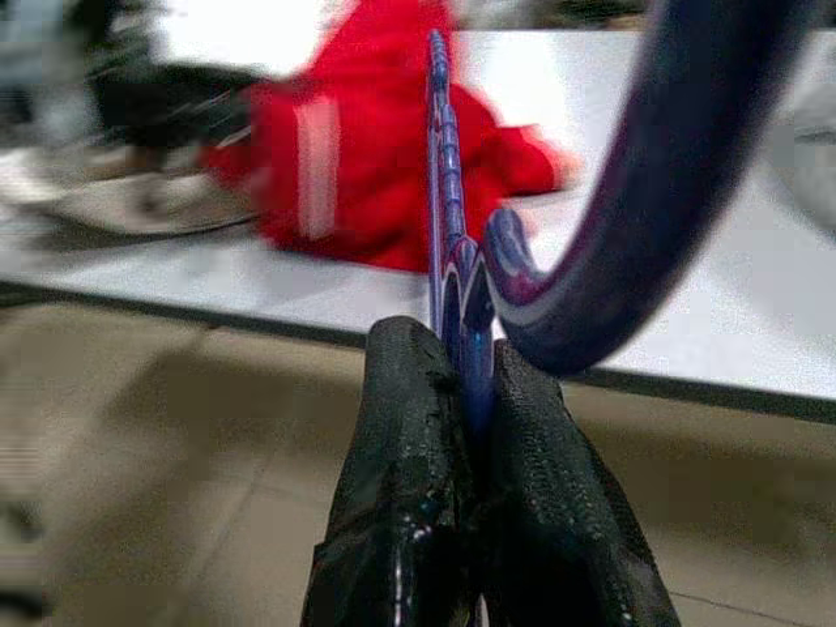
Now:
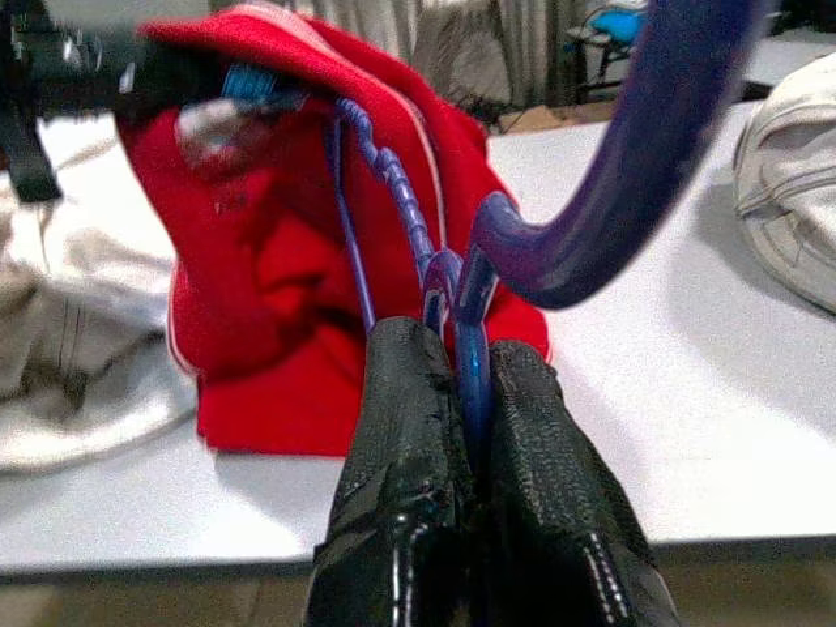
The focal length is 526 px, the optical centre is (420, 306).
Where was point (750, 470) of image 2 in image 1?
[694, 325]
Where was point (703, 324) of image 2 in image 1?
hidden
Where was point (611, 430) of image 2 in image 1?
hidden
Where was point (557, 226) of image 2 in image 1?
on the gripper
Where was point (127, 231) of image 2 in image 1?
[217, 38]
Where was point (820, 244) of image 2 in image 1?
out of view
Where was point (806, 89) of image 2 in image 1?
out of view
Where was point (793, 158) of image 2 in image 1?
out of view
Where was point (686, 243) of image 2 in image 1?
hidden
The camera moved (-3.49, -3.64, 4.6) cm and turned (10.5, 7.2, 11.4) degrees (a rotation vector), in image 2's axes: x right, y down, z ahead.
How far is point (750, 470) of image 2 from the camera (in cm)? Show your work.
In image 1: (694, 325)
Lens distortion: small
With the camera's turn undone = (694, 325) rotated by (-10.5, -7.2, -11.4) degrees = (626, 372)
Shift in x = 626 - 750 = -124 px
Pixels from centre = 626 - 420 = 206 px
Depth = (focal length * move right - pixels from centre * move ahead) / shift = (526 * (-3.49) - 206 * 4.6) / (-124) = (-1835.74 - 947.6) / (-124) = -2783.34 / (-124) = 22.4 cm
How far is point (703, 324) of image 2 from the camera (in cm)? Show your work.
In image 1: hidden, so can't triangulate
Estimated depth ≈ 31.5 cm
